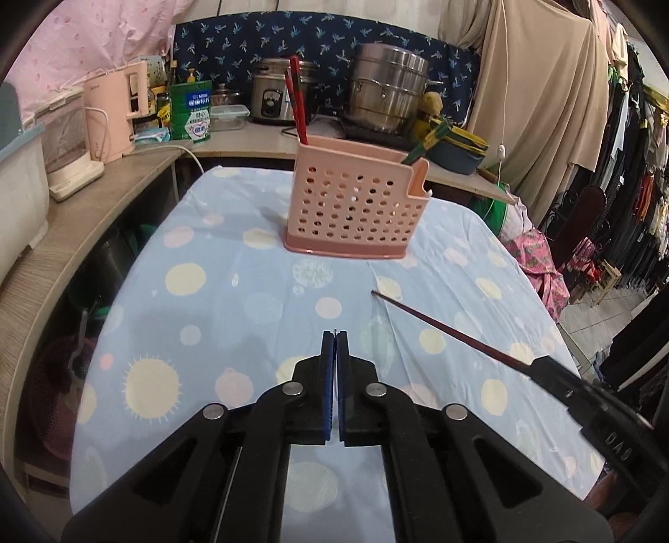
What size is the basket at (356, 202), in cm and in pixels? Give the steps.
Physical size ≈ 16.0 cm
Opposite edges: (350, 258), (367, 144)
Size in the image = √((367 - 350)² + (258 - 144)²) = 115 px
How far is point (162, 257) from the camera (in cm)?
28.3
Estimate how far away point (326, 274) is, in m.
0.324
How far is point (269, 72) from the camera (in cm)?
66.4
